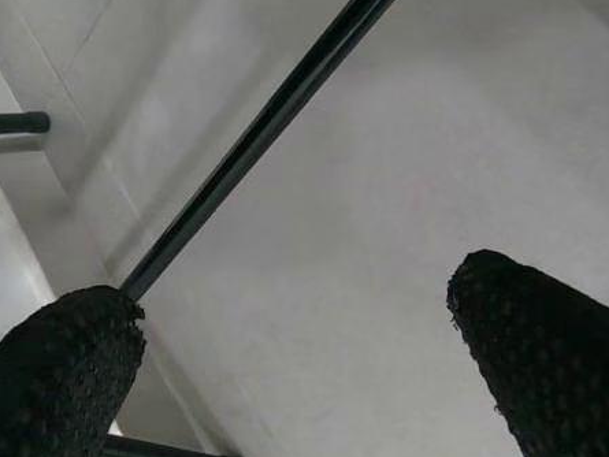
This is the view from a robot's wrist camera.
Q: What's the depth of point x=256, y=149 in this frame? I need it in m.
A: Maybe 0.409 m.
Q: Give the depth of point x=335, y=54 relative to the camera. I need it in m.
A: Depth: 0.356 m.
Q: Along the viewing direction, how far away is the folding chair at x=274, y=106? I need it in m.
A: About 0.389 m.
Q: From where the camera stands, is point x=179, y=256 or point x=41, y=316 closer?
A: Point x=41, y=316, I think.
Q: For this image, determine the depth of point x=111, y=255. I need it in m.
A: Roughly 0.614 m from the viewpoint.
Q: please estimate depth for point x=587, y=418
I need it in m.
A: I'd say 0.067 m.
